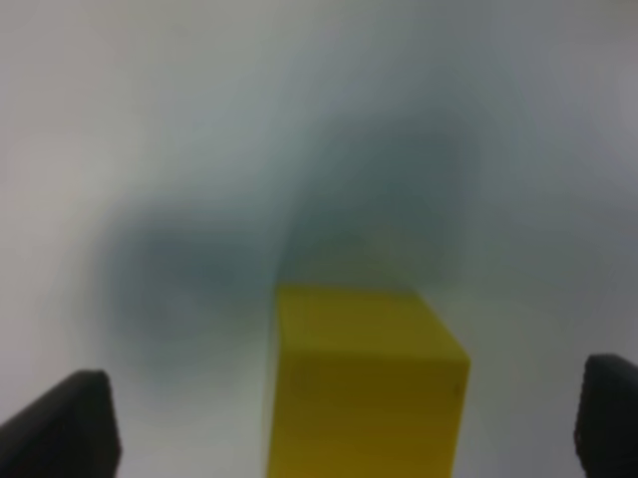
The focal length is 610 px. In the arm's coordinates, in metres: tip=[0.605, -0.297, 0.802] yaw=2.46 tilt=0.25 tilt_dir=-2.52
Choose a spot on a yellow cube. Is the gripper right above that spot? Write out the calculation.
Yellow cube: pixel (365, 383)
Where the gripper would land: (333, 390)
Gap right in the picture ~ 0.005 m
Gap up in the picture ~ 0.003 m
Picture right, in the arm's axes = (cos(yaw), sin(yaw)) = (cos(2.46), sin(2.46)) = (-0.777, 0.630)
Picture up, in the arm's axes = (-sin(yaw), cos(yaw)) = (-0.630, -0.777)
Move = gap right * picture right + gap up * picture up = 0.005 * (-0.777, 0.630) + 0.003 * (-0.630, -0.777) = (-0.006, 0.001) m
Goal = tip + move = (0.605, -0.297) + (-0.006, 0.001) = (0.599, -0.296) m
Distance to move = sqrt((-0.006)**2 + 0.001**2) = 0.006 m
Lined up (within 0.02 m)? 0.006 < 0.02, so yes
